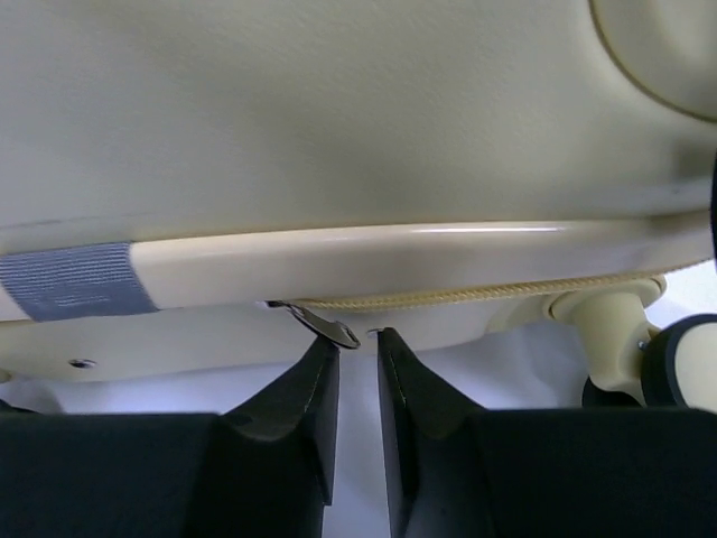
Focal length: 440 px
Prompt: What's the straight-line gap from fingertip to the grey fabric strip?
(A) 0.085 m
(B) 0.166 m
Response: (A) 0.085 m

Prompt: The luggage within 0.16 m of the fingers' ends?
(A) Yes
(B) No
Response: (A) Yes

